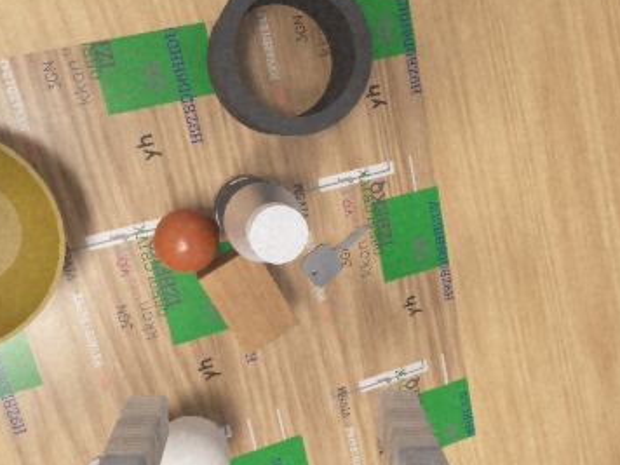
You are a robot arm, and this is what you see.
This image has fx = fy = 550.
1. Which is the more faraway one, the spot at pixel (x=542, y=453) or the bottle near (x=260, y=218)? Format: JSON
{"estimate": "spot at pixel (x=542, y=453)"}
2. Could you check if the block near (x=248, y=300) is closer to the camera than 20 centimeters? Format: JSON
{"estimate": false}
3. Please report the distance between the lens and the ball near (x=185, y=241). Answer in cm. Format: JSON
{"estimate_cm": 33.7}
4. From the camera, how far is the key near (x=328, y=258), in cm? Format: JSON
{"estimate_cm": 40.7}
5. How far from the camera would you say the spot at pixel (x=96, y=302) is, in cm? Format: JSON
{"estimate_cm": 37.0}
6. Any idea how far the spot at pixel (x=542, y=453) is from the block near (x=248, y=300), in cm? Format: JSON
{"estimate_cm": 32.3}
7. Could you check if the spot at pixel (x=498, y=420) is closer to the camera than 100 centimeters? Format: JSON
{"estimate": true}
